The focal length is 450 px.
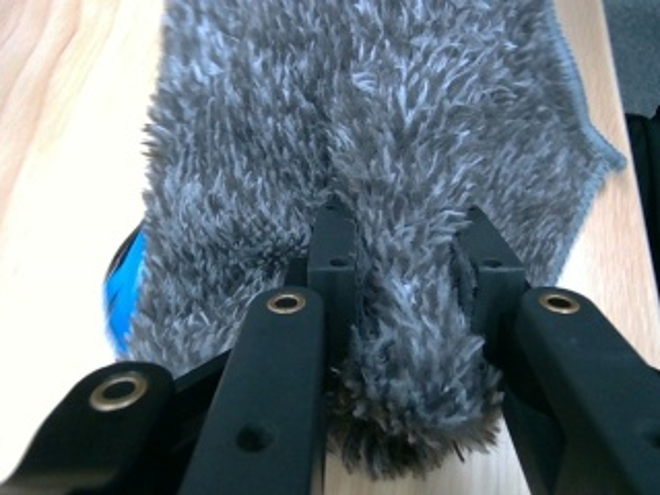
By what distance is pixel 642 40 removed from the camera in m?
1.101

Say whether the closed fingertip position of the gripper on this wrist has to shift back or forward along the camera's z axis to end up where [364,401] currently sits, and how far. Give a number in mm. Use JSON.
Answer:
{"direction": "back", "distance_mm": 22}

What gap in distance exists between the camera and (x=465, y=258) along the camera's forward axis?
88 mm

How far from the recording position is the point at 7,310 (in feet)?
0.484

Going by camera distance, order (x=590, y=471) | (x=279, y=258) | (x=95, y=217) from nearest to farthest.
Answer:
(x=590, y=471) < (x=279, y=258) < (x=95, y=217)

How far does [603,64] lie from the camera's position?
17.3 cm

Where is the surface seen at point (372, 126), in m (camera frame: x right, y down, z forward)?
(0.010, -0.029, 0.108)

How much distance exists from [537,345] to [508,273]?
1.7 centimetres

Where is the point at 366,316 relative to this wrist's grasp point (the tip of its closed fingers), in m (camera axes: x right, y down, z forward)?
(-0.006, 0.019, -0.016)

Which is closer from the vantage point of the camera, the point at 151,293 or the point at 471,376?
the point at 471,376

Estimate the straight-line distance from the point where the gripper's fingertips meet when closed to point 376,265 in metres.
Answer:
0.016

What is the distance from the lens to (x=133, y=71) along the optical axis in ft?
0.623

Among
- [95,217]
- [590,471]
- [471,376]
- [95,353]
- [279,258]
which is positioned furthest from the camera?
[95,217]

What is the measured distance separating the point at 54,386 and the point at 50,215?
60mm

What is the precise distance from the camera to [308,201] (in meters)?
0.119

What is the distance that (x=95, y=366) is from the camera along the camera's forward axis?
138 millimetres

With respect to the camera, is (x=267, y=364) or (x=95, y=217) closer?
(x=267, y=364)

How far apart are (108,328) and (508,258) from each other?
118 mm

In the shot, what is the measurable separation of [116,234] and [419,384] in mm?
119

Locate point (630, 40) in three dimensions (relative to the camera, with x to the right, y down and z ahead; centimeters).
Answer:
(78.5, -54.3, 110.4)

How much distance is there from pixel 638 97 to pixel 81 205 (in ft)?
4.093

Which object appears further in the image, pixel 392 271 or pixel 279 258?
pixel 279 258

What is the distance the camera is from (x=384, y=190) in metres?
0.101

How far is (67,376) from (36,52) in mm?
143

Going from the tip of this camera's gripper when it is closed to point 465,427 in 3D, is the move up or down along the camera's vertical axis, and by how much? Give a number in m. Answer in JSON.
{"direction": "down", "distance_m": 0.039}

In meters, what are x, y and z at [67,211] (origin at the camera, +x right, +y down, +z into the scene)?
(-0.091, -0.013, 0.162)

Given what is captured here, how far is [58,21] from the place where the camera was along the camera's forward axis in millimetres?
206
